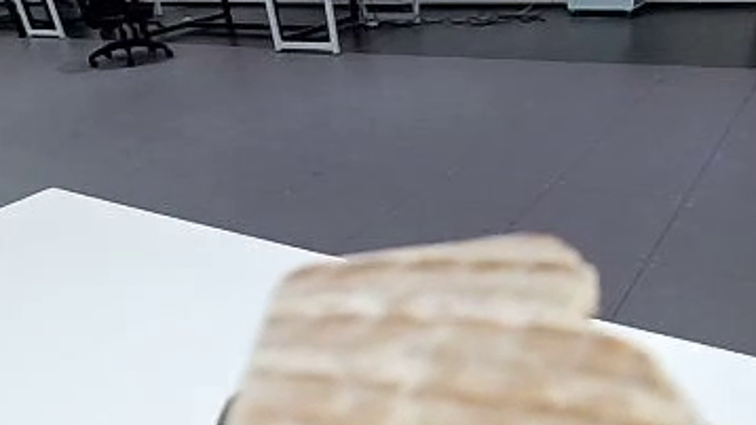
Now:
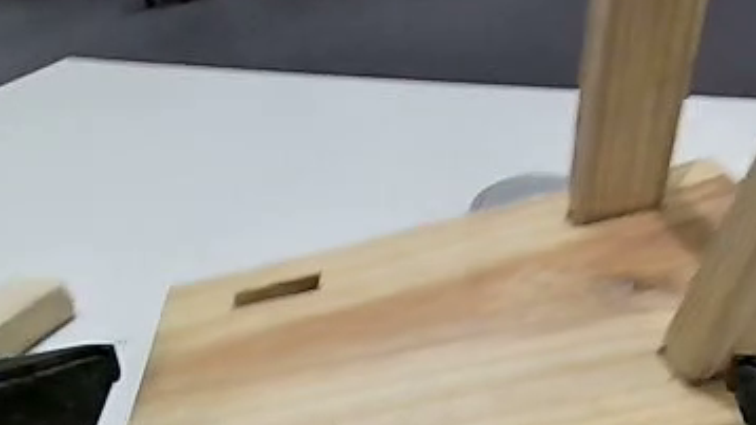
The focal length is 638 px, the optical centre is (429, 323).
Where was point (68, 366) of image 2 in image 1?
on the gripper
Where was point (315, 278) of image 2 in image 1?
out of view
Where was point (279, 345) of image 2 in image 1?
out of view
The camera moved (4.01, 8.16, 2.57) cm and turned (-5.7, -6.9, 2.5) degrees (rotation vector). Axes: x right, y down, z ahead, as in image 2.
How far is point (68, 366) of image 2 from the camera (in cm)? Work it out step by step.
In image 1: it moves with the camera, so can't triangulate
Depth by eye ≈ 8.5 cm
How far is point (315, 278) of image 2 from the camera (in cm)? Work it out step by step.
In image 1: out of view, so can't triangulate
Depth by eye ≈ 25.8 cm
